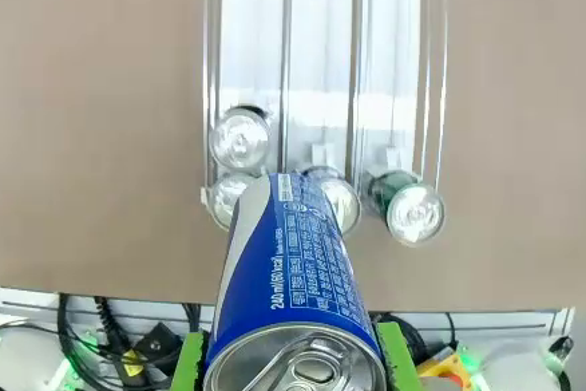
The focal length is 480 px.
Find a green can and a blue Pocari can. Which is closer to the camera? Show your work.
Green can: pixel (407, 202), depth ≈ 38.9 cm
Blue Pocari can: pixel (293, 383), depth ≈ 12.1 cm
Compare the depths: 12.1 < 38.9
Answer: blue Pocari can
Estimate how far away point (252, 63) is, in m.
0.494
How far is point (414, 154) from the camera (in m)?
0.516
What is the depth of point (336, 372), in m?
0.119
